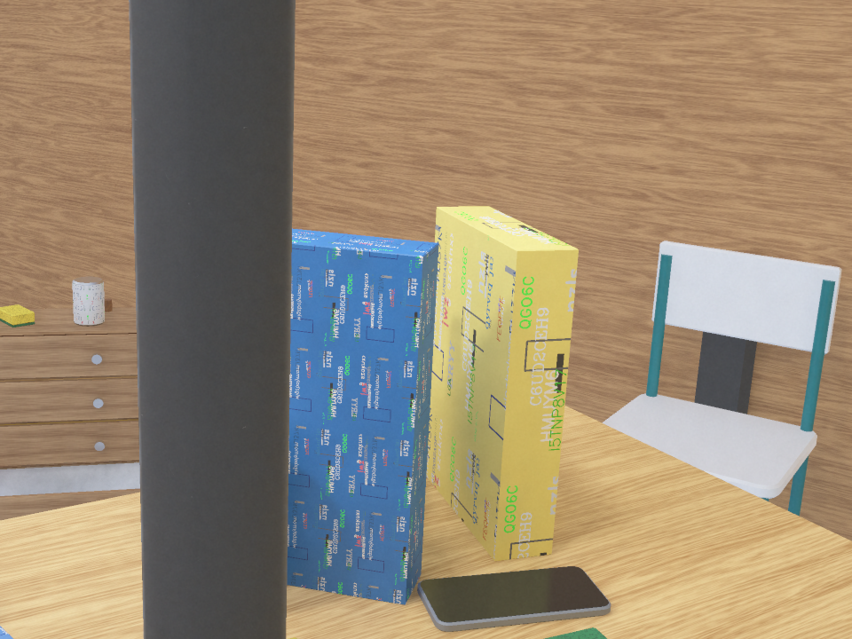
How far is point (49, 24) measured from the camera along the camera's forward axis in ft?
12.869

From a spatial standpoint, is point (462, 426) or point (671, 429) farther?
point (671, 429)

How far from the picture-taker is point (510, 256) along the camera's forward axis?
91.1 centimetres

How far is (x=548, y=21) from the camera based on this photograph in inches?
116.49

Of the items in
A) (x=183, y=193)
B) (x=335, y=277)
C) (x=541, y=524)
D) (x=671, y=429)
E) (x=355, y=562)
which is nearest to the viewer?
(x=183, y=193)

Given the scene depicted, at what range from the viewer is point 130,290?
157.02 inches

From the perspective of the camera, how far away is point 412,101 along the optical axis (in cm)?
322.5

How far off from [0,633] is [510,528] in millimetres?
443

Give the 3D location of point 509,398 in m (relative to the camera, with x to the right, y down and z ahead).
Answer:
(0.071, 0.066, 0.933)

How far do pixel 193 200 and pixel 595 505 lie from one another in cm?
75.7

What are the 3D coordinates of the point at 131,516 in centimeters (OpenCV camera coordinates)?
(-27.2, 18.2, 102.3)

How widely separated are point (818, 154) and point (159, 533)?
8.196 ft

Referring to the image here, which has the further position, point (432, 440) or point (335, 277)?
point (432, 440)

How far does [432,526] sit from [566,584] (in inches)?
6.22

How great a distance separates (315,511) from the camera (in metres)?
0.892

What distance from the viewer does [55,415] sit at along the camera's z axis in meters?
2.713

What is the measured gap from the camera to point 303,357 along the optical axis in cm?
86.0
